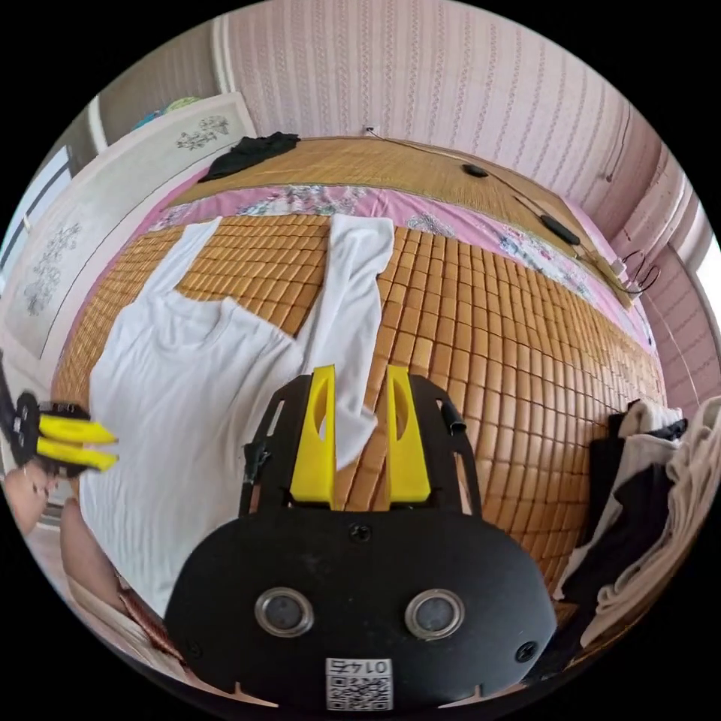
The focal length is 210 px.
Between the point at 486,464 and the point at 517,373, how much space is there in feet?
0.431

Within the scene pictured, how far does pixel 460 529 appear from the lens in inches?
1.66

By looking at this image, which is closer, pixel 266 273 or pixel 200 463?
pixel 200 463

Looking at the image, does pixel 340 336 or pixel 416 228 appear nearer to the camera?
pixel 340 336

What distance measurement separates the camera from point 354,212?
0.386 metres

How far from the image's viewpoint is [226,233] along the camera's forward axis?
0.382 m

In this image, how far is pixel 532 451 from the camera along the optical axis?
7.98 inches

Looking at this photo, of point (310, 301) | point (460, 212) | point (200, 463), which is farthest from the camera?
point (460, 212)

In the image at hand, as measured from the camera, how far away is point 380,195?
0.417 metres

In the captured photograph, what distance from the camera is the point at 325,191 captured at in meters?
0.435

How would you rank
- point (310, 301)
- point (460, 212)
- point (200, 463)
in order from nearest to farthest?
point (200, 463) < point (310, 301) < point (460, 212)

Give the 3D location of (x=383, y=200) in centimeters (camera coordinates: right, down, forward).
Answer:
(5.1, -39.0, 40.5)

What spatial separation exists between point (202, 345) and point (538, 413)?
18.93 inches

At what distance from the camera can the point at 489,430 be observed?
0.216m

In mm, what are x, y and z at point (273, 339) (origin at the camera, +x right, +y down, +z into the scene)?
(-113, -34, 254)

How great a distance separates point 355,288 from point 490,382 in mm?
222

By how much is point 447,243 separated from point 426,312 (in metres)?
0.185

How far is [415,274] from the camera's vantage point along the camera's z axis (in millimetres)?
307

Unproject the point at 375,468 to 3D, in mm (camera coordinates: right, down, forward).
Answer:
(14, 106, 206)

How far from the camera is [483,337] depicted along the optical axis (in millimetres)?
263

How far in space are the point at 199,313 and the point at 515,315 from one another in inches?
20.17

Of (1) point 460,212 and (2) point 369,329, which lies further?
(1) point 460,212

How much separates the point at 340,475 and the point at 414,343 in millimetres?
179
